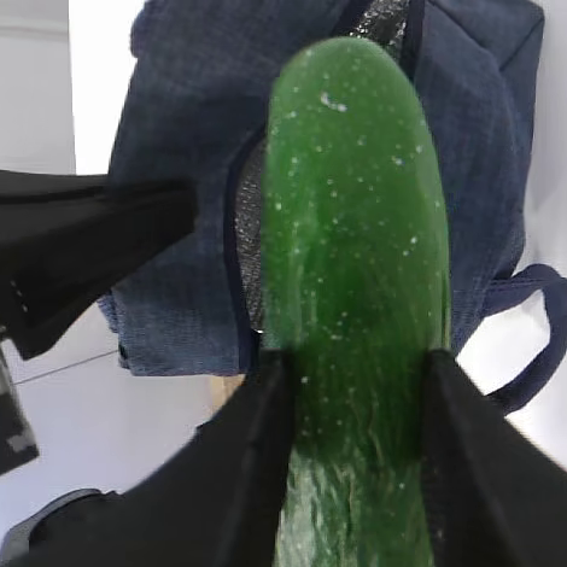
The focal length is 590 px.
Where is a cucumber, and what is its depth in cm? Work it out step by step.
Pixel: (351, 241)
Opposite edges: (263, 311), (449, 305)
Apparent span = √((449 − 263)² + (311 − 305)²) = 186 px
Real span ≈ 3.7 cm
Depth = focal length × real span / apparent span = 590 × 3.7 / 186 = 11.7 cm
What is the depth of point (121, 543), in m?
0.061
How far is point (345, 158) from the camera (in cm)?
11.0
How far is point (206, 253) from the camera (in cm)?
21.8
